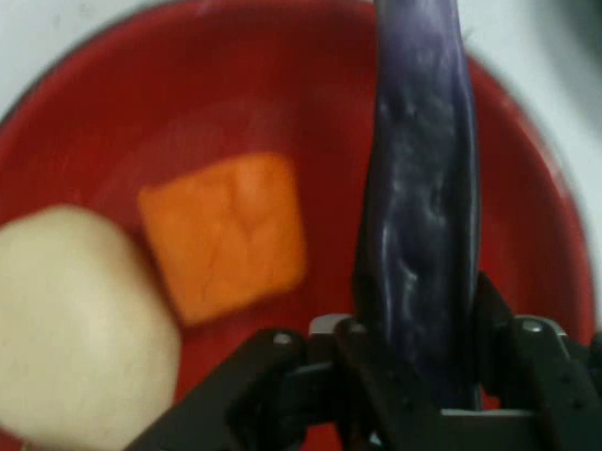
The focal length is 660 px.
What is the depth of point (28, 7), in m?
0.298
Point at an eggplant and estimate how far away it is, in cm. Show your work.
Pixel: (415, 271)
Edges: (369, 166), (478, 168)
Apparent size = √((478 − 369)² + (168 − 166)²) = 109 px
Physical size ≈ 2.6 cm
Depth = focal length × physical size ÷ apparent size = 660 × 2.6 ÷ 109 = 15.7 cm
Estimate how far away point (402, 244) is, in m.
0.160
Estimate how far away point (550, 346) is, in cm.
12.3
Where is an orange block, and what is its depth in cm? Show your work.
Pixel: (224, 227)
Edges: (158, 260), (298, 212)
Apparent size = √((298 − 158)² + (260 − 212)²) = 148 px
Physical size ≈ 5.3 cm
Depth = focal length × physical size ÷ apparent size = 660 × 5.3 ÷ 148 = 23.6 cm
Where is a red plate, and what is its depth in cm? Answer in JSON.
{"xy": [210, 76], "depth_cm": 28.0}
